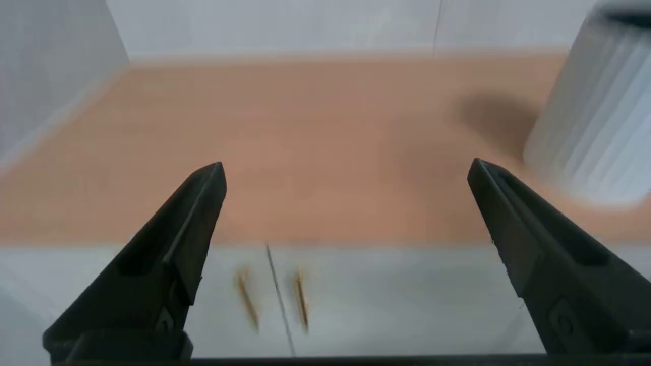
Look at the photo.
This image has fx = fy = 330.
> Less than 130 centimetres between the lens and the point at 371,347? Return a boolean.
true
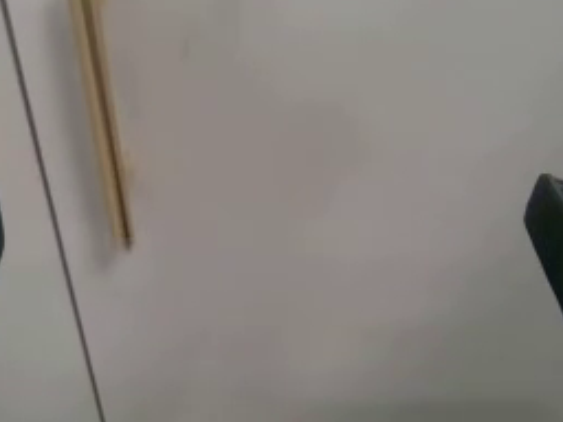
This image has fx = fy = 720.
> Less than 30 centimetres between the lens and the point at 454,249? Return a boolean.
false
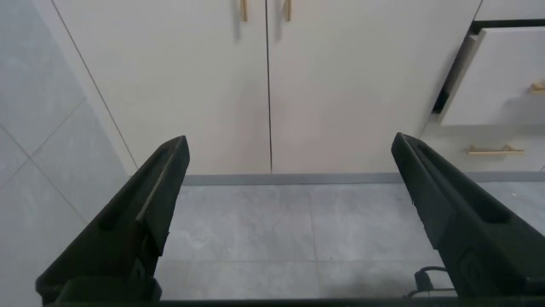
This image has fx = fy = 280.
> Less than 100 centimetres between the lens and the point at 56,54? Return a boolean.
true
